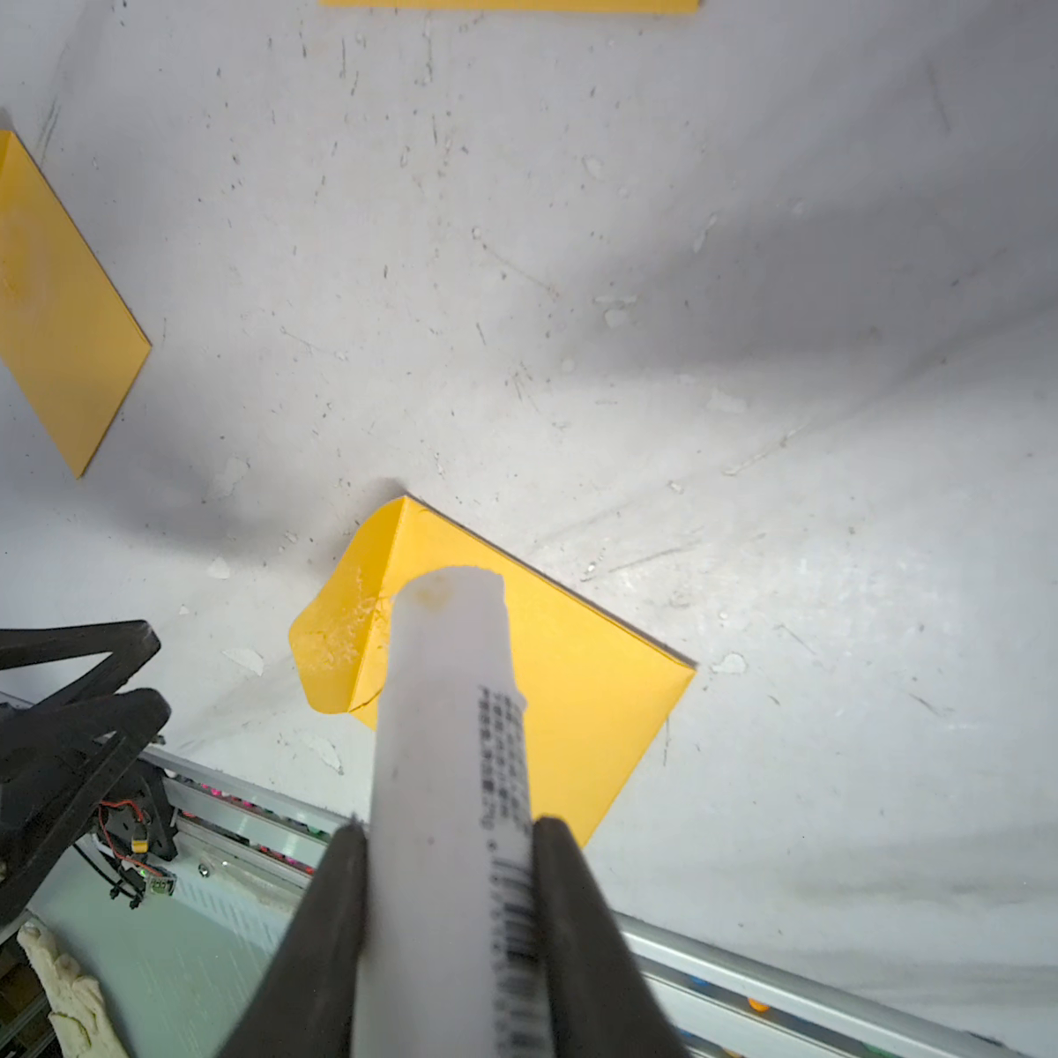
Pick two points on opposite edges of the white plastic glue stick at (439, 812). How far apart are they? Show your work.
Actual span ≈ 2.3 cm
Edges: (371, 813), (530, 811)
Span in pixels = √((530 − 371)² + (813 − 811)²) = 159 px
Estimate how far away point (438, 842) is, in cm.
7.9
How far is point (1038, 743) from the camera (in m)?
0.146
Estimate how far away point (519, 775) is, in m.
0.091
